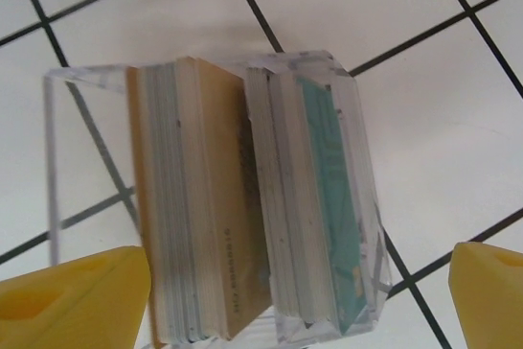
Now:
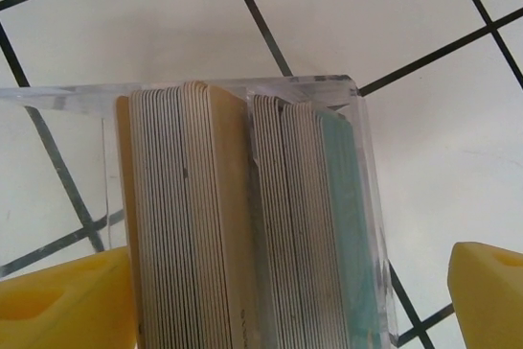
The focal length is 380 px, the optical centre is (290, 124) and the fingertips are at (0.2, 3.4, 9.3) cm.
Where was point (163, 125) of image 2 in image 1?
[162, 92]
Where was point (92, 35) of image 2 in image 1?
[122, 37]
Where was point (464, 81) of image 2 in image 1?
[445, 60]
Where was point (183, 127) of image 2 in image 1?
[177, 92]
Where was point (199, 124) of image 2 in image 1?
[189, 90]
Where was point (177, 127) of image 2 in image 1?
[172, 93]
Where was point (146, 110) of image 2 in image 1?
[149, 80]
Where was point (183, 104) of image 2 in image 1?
[176, 75]
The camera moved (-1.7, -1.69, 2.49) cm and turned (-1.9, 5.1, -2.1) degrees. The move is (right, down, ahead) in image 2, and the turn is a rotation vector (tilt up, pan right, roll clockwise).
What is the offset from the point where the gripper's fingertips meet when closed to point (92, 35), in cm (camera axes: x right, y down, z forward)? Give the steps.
Same point in image 1: (122, 37)
Lens distortion: small
Without the rotation = (122, 37) rotated by (1.9, -5.1, 2.1) degrees = (82, 12)
Parallax in y = 12 − 35 = -23 px
Pixels from centre = 12 − 124 = -112 px
Depth = (focal length × move down − pixels from centre × move ahead) ÷ parallax = (380 × (-1.69) − (-112) × 2.49) ÷ (-23) = (-642.2 − (-278.88)) ÷ (-23) = -363.32 ÷ (-23) = 15.8 cm
Right of the camera = (x − centre x) × depth ÷ focal length = (92 − 290) × 15.8 ÷ 380 = -8.2 cm
Down from the camera = (y − centre y) × depth ÷ focal length = (35 − 124) × 15.8 ÷ 380 = -3.7 cm
From the fingertips = (right, down, depth) − fingertips = (-8.2, -3.7, 15.8) − (0.2, 3.4, 9.3) = (-8.4, -7.1, 6.5) cm
Between the fingers? no
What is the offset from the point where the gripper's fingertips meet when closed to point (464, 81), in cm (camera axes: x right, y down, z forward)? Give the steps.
Same point in image 1: (445, 60)
Lens distortion: small
Without the rotation = (445, 60) rotated by (1.9, -5.1, 2.1) degrees = (410, 54)
Parallax in x = 410 − 464 = -54 px
Pixels from centre = 410 − 290 = 120 px
Depth = (focal length × move right − pixels from centre × move ahead) ÷ parallax = (380 × (-1.7) − 120 × 2.49) ÷ (-54) = (-646 − 298.8) ÷ (-54) = -944.8 ÷ (-54) = 17.5 cm
Right of the camera = (x − centre x) × depth ÷ focal length = (464 − 290) × 17.5 ÷ 380 = 8.0 cm
Down from the camera = (y − centre y) × depth ÷ focal length = (81 − 124) × 17.5 ÷ 380 = -2.0 cm
From the fingertips = (right, down, depth) − fingertips = (8.0, -2.0, 17.5) − (0.2, 3.4, 9.3) = (7.8, -5.4, 8.2) cm
Between the fingers? no
